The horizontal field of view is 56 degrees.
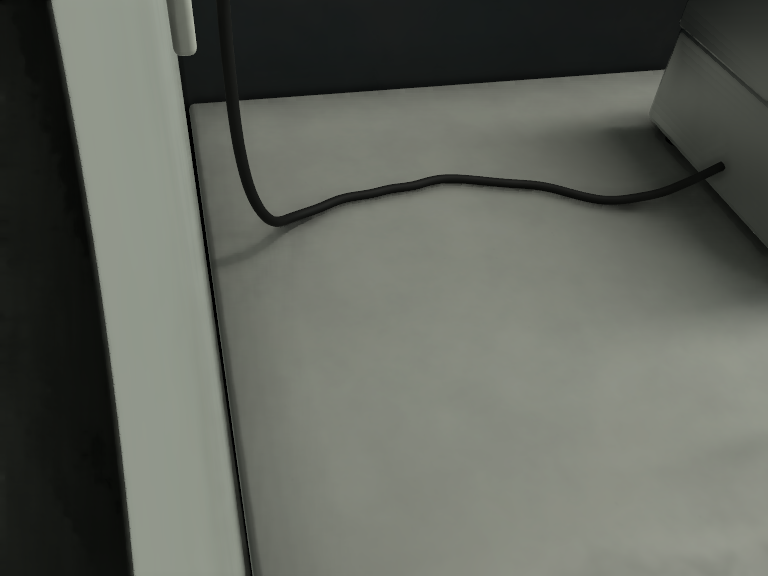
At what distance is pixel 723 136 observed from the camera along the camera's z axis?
1.525 feet

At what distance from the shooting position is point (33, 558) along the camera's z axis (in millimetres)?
358

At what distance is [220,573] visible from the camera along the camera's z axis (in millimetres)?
66

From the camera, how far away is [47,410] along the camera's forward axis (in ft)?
1.39

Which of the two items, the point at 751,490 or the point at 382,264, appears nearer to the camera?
the point at 751,490

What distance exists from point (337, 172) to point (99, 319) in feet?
0.99

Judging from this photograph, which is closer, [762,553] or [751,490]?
[762,553]

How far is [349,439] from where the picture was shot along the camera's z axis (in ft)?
1.11

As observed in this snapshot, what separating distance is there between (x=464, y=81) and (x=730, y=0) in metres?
0.20

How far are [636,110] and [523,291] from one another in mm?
236

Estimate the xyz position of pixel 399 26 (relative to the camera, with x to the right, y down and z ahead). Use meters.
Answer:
(0.011, -0.191, 0.532)

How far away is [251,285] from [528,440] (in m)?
0.17

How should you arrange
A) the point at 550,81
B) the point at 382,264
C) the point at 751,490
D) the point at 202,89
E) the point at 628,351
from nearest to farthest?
the point at 751,490 → the point at 628,351 → the point at 382,264 → the point at 202,89 → the point at 550,81

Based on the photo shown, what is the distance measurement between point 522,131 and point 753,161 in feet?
0.52

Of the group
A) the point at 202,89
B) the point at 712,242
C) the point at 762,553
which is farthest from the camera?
the point at 202,89

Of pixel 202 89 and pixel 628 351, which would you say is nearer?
pixel 628 351

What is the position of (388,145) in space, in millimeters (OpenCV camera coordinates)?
(3, -100, 510)

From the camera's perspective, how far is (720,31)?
45.5 cm

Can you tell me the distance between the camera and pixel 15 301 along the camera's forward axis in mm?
389

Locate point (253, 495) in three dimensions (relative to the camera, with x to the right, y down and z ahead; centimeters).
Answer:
(-5.7, 9.0, 31.7)

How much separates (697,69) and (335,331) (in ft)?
0.99

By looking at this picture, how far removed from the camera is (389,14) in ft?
1.72

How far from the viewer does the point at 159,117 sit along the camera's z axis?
0.07 metres
